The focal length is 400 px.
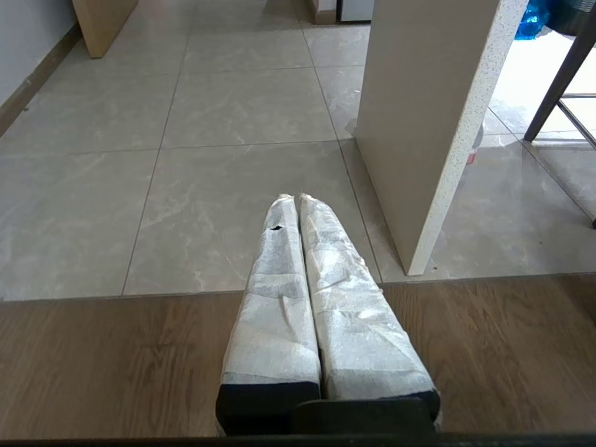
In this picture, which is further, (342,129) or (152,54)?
(152,54)

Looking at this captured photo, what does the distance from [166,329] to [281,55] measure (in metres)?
1.506

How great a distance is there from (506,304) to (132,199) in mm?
998

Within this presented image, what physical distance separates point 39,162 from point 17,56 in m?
0.588

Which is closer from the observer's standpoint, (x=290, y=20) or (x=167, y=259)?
(x=167, y=259)

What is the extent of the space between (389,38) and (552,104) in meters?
0.635

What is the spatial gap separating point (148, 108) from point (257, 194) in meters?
0.694

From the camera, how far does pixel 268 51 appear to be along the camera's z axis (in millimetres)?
1966

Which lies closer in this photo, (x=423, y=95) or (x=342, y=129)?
(x=423, y=95)

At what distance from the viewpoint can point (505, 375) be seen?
0.815 meters

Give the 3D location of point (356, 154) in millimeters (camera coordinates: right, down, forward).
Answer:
(185, -221, 1338)

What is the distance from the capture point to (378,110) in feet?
3.721

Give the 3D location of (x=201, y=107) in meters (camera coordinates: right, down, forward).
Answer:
(-0.379, -0.453, 1.553)

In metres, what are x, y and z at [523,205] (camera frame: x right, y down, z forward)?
(0.621, -0.048, 1.179)

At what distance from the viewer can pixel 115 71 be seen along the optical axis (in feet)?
5.845

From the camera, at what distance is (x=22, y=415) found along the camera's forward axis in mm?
698

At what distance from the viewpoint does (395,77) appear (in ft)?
3.233

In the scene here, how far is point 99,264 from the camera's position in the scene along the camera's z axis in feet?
3.153

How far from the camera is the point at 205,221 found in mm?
1089

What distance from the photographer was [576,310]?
3.056 ft

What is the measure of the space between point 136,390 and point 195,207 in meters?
0.533

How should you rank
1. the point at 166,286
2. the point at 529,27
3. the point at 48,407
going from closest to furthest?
the point at 48,407, the point at 166,286, the point at 529,27

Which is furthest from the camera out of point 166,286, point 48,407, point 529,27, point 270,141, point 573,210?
point 529,27
